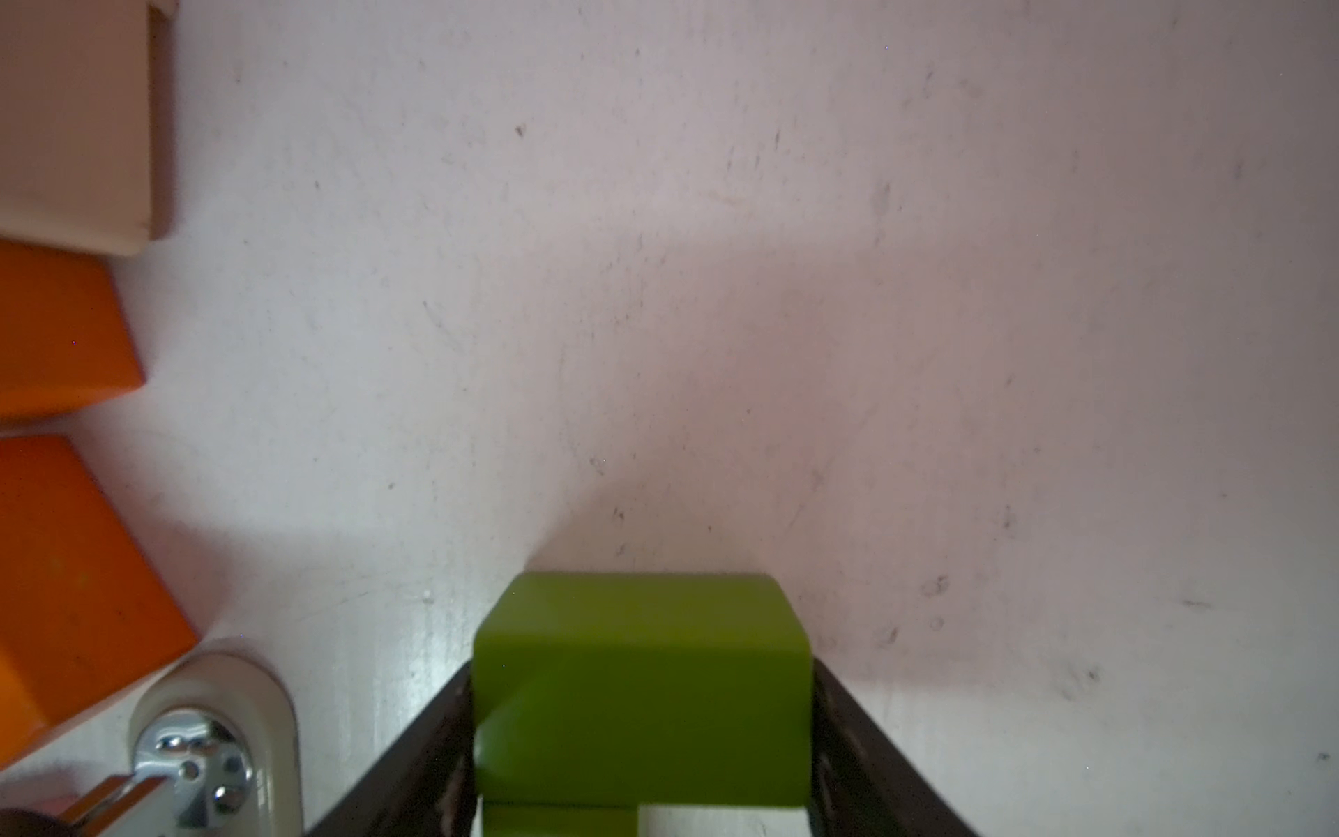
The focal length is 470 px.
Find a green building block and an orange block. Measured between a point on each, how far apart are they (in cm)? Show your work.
Green building block: at (644, 681), depth ≈ 8.2 cm
Orange block: at (95, 626), depth ≈ 10.1 cm
Offset across the image ≈ 11.9 cm
Depth offset = 10.1 - 8.2 = 1.9 cm
Straight-line distance = √(offset across the image² + depth offset²) = √(11.9² + 1.9²) = 12.1 cm
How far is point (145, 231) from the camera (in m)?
0.102
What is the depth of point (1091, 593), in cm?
11.0
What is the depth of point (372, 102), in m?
0.104
